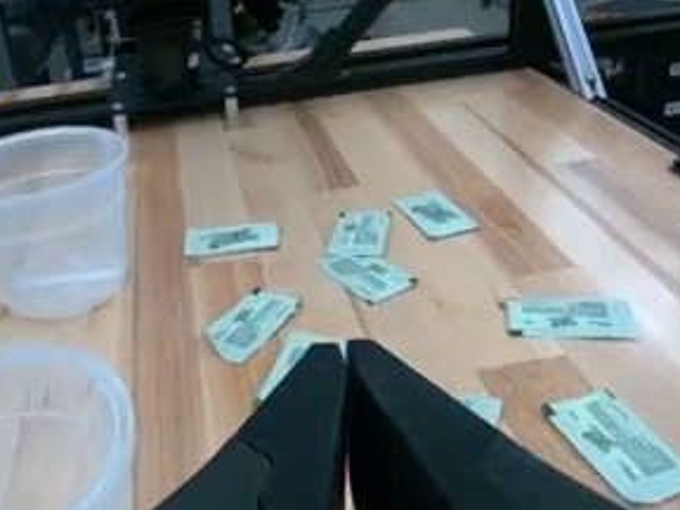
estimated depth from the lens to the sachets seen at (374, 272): 464 mm.
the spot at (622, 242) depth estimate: 478 mm.
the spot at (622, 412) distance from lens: 347 mm.
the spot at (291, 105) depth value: 753 mm.
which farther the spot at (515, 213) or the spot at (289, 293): The spot at (515, 213).
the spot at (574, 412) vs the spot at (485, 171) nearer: The spot at (574, 412).
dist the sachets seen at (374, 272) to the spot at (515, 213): 117 mm.
